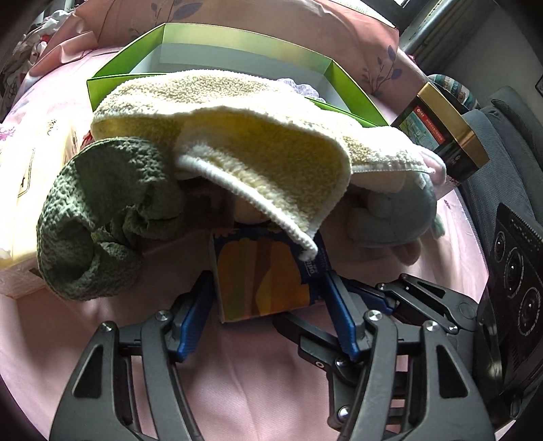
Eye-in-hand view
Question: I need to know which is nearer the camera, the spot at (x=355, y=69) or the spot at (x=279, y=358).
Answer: spot at (x=279, y=358)

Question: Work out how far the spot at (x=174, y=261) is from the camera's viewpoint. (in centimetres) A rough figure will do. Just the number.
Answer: 12

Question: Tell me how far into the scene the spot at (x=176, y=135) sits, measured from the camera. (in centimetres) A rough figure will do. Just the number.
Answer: 7

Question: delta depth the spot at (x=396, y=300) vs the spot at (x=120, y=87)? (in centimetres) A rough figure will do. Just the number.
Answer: 5

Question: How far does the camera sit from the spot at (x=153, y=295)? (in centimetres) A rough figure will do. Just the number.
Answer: 10

